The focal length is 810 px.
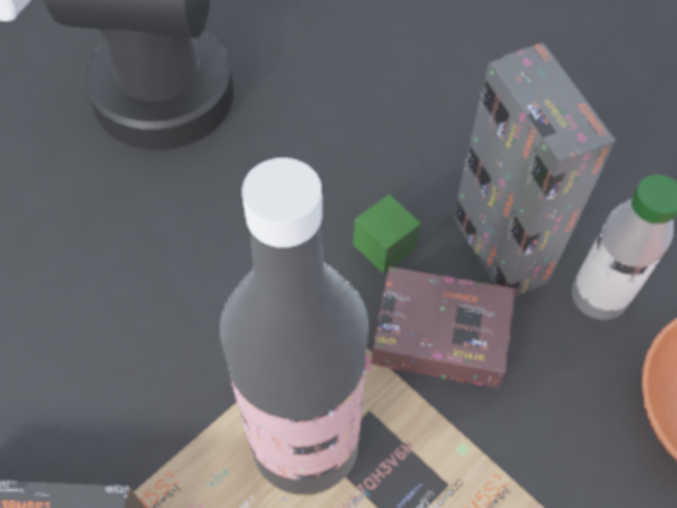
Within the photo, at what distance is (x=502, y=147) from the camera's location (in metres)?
0.55

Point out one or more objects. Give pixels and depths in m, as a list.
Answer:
- bottle (295, 338): 0.374 m
- block (386, 234): 0.626 m
- box (444, 328): 0.590 m

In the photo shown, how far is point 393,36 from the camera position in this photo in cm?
78.6

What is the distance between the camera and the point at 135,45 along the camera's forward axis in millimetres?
644

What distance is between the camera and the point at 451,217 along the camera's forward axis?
2.225ft

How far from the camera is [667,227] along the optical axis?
539 millimetres

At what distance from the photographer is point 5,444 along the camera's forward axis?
57.2 centimetres

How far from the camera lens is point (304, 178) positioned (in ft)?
1.05

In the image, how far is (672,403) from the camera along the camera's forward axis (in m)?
0.59
